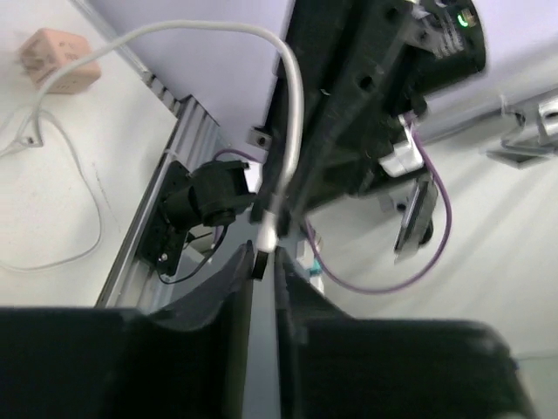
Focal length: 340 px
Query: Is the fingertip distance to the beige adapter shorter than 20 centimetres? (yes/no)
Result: no
